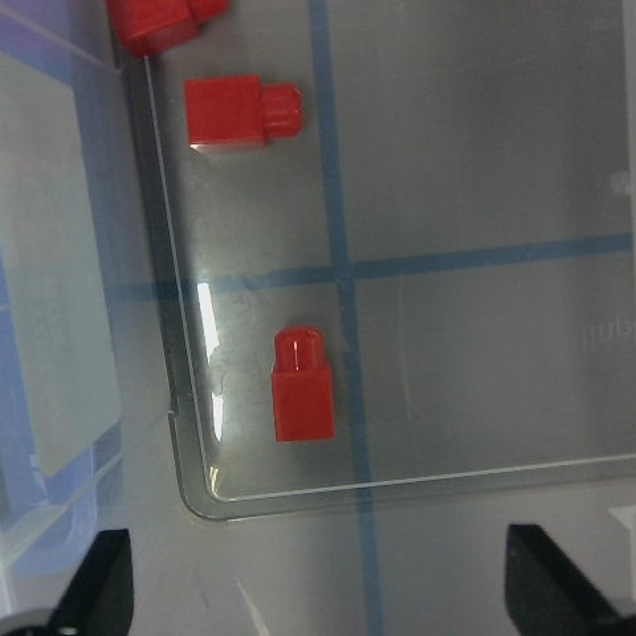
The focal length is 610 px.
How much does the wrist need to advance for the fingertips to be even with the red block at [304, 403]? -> 0.16m
